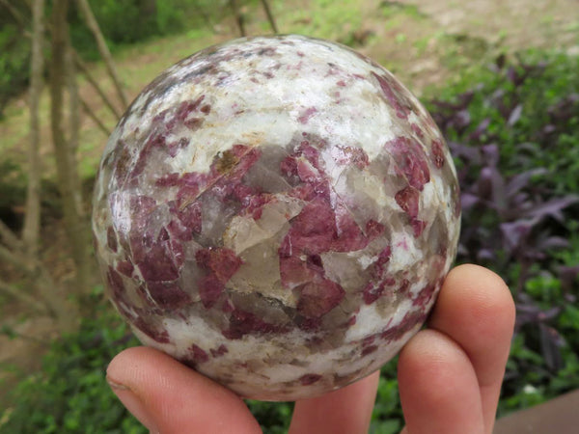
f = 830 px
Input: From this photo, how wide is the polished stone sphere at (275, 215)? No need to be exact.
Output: 74 millimeters, roughly.
